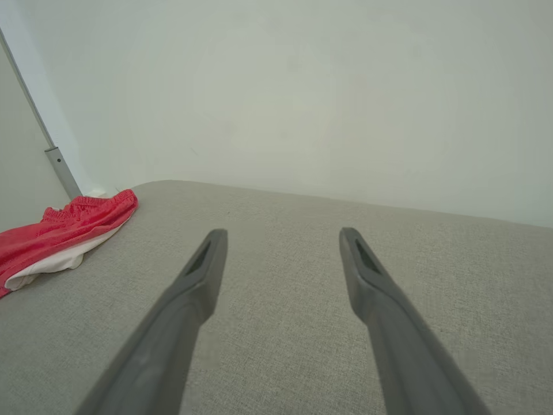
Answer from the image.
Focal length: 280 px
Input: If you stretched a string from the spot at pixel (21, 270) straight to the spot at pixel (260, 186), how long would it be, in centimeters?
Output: approx 46.4 centimeters
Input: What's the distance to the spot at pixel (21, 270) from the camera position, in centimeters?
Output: Roughly 33.6 centimeters from the viewpoint.
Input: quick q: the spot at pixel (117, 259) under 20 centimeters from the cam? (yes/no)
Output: No
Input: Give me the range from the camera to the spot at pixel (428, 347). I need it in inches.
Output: I'd say 2.4 inches.
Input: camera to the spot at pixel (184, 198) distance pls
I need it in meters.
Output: It's roughly 0.510 meters from the lens.
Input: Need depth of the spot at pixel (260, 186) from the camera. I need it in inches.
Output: 27.6 inches from the camera.
